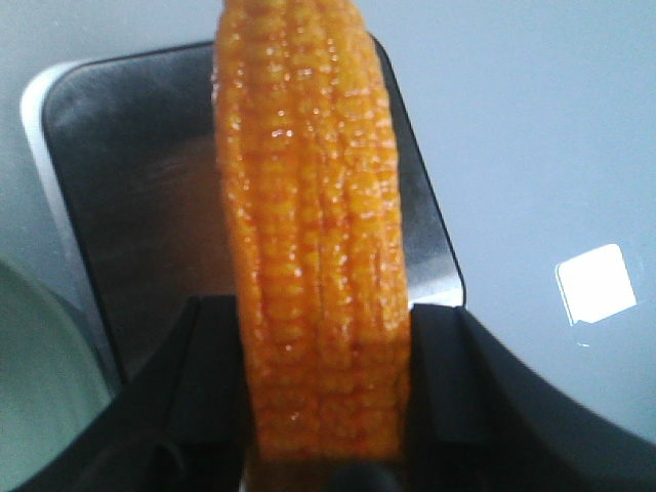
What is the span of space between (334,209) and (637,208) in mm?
288

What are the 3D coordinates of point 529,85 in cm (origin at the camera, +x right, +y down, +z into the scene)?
(11.6, -8.0, 29.3)

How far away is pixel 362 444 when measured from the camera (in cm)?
9.5

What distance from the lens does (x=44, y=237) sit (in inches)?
7.61

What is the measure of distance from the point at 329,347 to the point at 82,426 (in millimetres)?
129

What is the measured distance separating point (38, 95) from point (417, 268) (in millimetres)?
152

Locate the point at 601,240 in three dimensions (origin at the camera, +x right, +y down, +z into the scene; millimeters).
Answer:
(160, 10, 298)

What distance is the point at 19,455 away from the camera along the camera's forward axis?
0.578 ft

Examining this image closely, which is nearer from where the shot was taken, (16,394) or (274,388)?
(274,388)

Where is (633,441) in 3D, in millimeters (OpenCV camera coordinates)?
(41, 30, 68)

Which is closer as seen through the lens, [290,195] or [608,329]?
[290,195]

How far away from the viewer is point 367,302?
0.310ft

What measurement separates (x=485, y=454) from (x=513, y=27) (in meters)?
0.276

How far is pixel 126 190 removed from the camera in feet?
0.561

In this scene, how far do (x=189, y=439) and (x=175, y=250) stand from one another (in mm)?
106

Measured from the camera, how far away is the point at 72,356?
0.171 metres

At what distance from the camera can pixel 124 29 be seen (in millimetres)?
213

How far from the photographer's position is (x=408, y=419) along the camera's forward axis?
9.6 cm

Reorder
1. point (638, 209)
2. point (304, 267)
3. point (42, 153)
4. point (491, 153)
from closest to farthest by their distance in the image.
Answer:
point (304, 267) < point (42, 153) < point (491, 153) < point (638, 209)

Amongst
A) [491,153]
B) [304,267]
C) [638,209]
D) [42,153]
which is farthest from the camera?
[638,209]

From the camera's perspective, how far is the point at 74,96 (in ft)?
0.554

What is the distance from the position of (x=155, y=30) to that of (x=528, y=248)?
0.710 feet

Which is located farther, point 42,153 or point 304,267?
point 42,153
